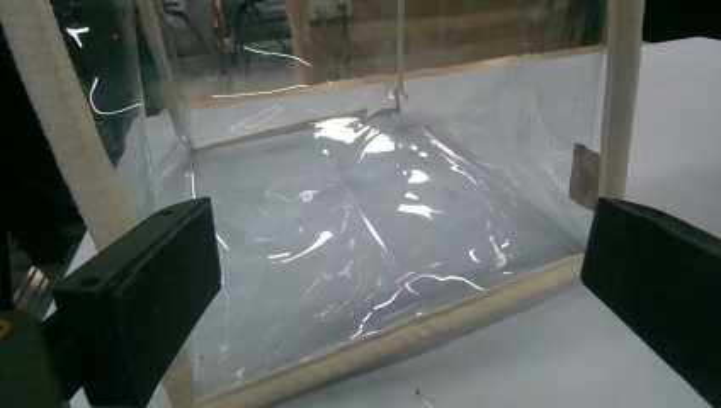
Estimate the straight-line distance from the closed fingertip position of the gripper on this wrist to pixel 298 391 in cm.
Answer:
8.5

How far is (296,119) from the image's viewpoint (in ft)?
1.18

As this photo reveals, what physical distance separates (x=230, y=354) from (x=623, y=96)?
0.20m

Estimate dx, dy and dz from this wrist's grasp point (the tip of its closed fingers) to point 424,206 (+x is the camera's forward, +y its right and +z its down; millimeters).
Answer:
(130, 32, 0)

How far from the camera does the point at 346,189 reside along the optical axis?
10.28 inches

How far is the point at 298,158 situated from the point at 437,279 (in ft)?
0.53

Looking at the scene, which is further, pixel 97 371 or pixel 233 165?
pixel 233 165

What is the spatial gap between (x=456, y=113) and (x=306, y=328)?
0.911ft

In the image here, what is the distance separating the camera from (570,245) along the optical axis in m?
0.21

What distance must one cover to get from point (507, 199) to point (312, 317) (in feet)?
0.49

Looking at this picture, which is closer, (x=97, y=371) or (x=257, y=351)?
(x=97, y=371)

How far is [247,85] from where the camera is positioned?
1.285 feet

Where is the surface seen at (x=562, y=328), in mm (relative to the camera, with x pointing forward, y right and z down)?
(162, 89, 55)

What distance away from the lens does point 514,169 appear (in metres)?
0.28

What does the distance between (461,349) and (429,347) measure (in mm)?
14

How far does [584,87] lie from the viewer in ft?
0.63

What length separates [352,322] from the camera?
171 mm

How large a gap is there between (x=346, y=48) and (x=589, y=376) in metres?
0.38

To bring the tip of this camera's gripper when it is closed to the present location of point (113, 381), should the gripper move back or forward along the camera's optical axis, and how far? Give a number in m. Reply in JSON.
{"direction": "back", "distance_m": 0.051}

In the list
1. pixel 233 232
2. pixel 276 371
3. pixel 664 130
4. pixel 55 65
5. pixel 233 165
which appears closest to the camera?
pixel 55 65

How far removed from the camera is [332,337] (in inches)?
6.49

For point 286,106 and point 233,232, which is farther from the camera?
point 286,106

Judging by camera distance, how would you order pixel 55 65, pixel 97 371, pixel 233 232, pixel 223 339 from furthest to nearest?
pixel 233 232 > pixel 223 339 > pixel 55 65 > pixel 97 371

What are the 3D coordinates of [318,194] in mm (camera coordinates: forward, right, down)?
(257, -29, -7)

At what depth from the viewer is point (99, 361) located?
60 mm

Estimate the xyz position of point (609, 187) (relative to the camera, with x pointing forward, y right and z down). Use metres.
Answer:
(0.169, 0.115, -0.008)

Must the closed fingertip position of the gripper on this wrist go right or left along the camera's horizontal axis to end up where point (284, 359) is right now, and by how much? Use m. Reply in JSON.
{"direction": "left", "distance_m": 0.042}
